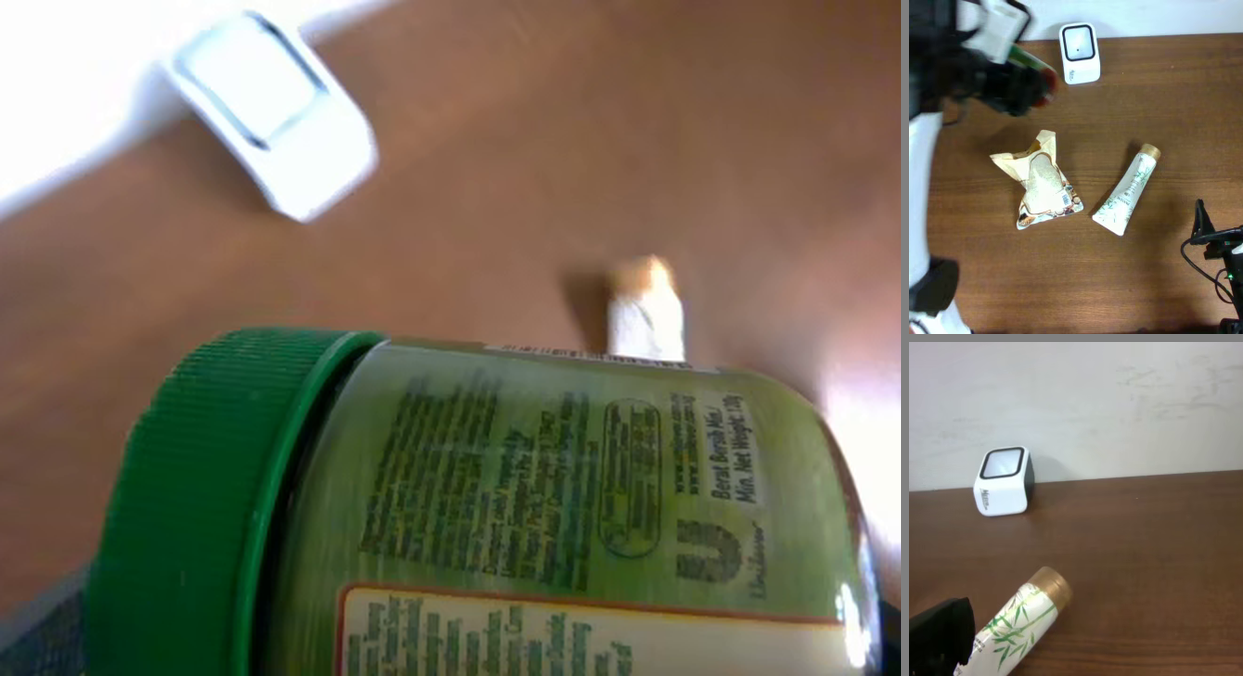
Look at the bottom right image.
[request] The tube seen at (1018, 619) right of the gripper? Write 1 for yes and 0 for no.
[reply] 0
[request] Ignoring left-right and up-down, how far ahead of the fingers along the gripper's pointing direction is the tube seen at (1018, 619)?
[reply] 13.3 centimeters
